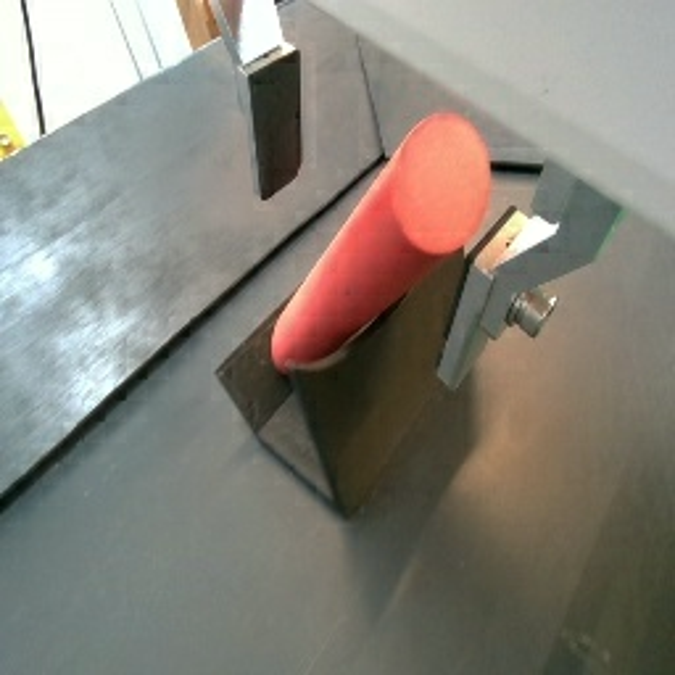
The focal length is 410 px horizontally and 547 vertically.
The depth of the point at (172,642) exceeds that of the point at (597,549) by 33 mm.
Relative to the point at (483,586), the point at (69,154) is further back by 221 mm.
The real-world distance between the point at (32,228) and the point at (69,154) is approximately 67 mm.
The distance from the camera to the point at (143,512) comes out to 253 mm.
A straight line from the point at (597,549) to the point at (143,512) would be 240 mm long.
